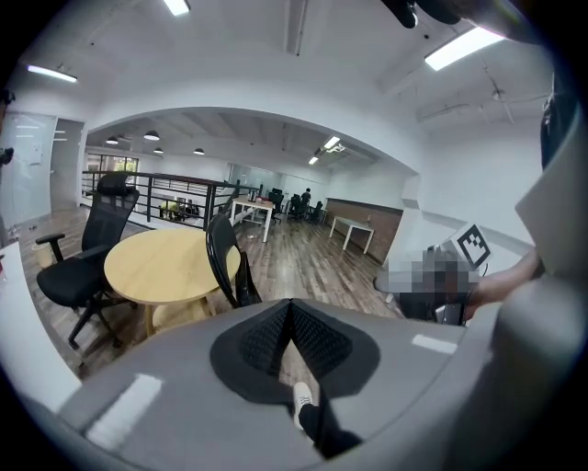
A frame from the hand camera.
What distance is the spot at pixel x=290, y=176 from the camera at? I'd estimate 5.87 m.
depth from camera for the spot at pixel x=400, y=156 Estimated at 1.87 m.
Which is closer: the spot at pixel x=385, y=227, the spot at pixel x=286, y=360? The spot at pixel x=286, y=360, it seems.
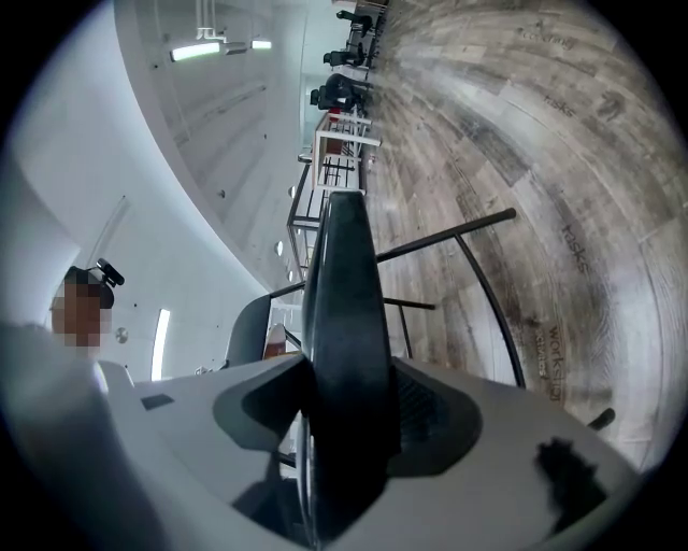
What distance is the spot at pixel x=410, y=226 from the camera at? I'd estimate 0.85 m.
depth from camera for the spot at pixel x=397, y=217 Estimated at 1.03 m.
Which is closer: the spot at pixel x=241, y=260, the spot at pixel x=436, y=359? The spot at pixel x=436, y=359, it seems.
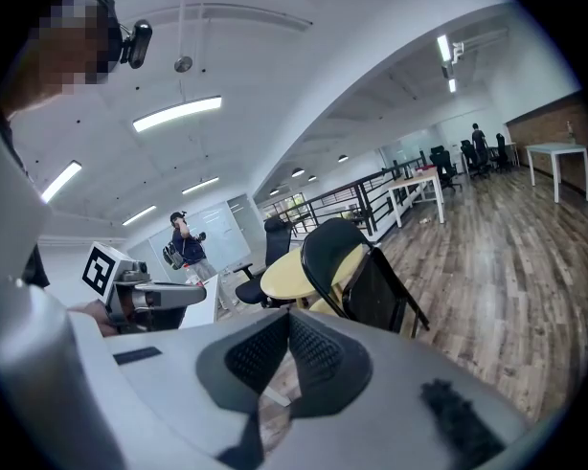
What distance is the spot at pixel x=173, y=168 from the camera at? I'd estimate 3.36 m.
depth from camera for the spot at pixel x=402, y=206 Estimated at 2.76 m.
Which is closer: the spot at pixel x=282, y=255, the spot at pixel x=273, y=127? The spot at pixel x=282, y=255, it seems.
